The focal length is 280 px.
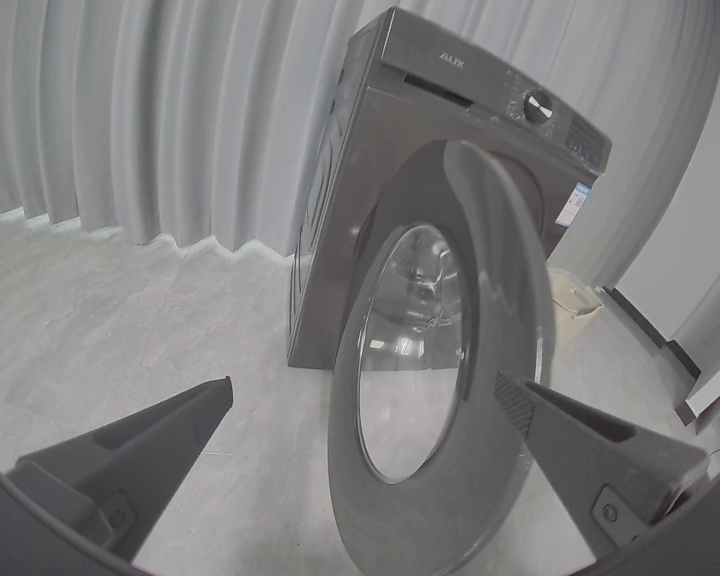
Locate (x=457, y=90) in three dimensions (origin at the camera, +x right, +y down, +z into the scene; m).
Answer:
(0.149, -0.288, 0.336)

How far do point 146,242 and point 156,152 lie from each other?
13.91 inches

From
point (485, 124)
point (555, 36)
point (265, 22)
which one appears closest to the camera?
point (485, 124)

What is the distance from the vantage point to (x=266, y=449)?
0.59 meters

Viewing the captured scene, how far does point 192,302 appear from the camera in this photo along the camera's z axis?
0.81 meters

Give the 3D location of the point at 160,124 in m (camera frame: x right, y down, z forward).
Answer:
(-0.656, -0.507, 0.676)

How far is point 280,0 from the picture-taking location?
50.4 centimetres

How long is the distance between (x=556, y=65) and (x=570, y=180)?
0.77 meters

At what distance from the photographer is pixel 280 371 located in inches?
29.78

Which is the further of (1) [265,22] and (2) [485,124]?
(1) [265,22]

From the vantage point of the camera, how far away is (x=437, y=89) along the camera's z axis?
0.34m

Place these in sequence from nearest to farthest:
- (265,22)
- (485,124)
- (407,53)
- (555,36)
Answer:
1. (407,53)
2. (485,124)
3. (265,22)
4. (555,36)

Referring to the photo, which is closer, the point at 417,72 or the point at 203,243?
the point at 417,72

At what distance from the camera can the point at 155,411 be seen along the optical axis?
0.228ft

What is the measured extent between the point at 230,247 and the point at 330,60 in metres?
0.76

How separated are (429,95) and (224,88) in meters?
0.69

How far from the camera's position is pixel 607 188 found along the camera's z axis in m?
1.24

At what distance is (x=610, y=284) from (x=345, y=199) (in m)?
2.71

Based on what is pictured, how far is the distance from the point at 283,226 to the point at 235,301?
329 mm

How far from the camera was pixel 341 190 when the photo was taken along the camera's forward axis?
1.425 feet

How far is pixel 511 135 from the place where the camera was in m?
0.40

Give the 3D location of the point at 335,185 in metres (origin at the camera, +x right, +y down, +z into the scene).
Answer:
(-0.039, -0.165, 0.429)
